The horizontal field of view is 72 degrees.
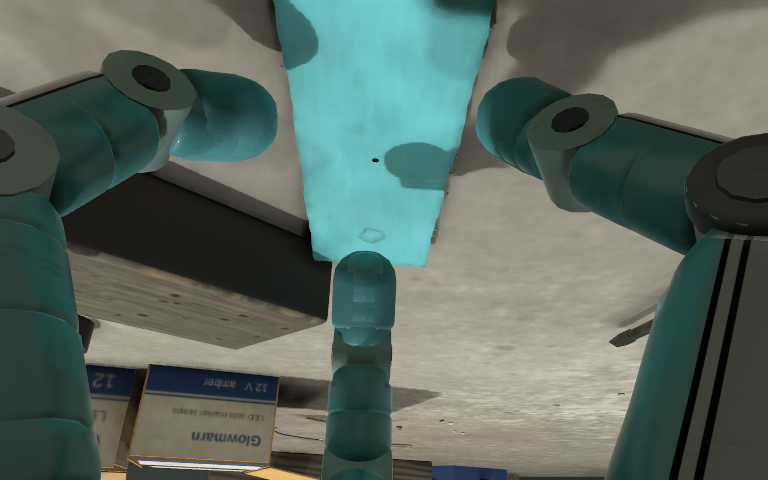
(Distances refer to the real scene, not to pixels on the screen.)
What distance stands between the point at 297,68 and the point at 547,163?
6.7 cm

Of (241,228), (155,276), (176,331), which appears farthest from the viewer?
(176,331)

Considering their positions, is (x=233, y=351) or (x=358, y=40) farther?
(x=233, y=351)

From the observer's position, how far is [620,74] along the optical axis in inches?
5.28

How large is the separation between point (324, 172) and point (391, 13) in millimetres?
66

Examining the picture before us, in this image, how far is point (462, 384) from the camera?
50.2cm

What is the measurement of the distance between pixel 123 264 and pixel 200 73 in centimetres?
9.0

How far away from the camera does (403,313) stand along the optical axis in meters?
0.31

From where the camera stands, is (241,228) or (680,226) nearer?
(680,226)

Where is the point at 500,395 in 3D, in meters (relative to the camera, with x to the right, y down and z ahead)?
(0.121, 0.161, 0.547)

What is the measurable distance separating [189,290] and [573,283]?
18.0cm

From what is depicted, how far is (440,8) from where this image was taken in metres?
0.11

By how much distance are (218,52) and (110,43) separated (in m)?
0.03

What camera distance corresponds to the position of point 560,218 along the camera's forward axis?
203 mm

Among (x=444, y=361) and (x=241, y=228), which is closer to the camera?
(x=241, y=228)

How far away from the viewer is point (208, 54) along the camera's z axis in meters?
0.13

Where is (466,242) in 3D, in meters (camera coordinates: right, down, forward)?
(0.035, 0.001, 0.225)

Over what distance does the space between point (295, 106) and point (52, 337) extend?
3.81 inches

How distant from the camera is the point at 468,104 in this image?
0.15m

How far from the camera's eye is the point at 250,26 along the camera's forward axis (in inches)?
4.89

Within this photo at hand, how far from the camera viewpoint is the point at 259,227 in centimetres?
20.8

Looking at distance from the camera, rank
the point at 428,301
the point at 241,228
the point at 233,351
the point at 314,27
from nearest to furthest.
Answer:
the point at 314,27, the point at 241,228, the point at 428,301, the point at 233,351

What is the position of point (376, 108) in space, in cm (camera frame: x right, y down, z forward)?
(-0.2, -3.5, 14.1)
